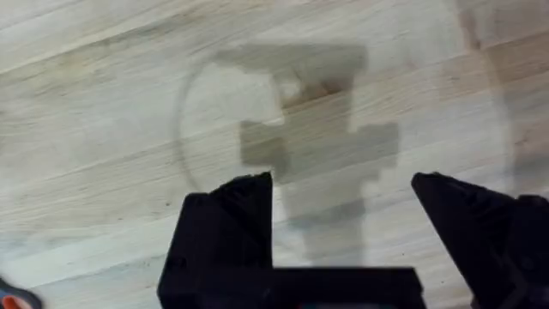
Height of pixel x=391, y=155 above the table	0 millimetres
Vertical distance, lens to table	383 millimetres
